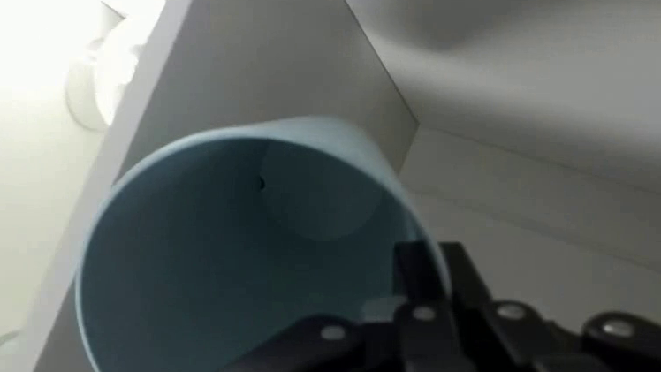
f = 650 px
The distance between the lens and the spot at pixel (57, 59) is 49 cm.
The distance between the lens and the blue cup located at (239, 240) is 25 cm.
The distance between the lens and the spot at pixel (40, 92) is 49 cm.
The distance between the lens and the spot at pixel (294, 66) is 31 cm.
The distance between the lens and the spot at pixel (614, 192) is 45 cm.
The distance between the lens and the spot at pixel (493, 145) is 47 cm.
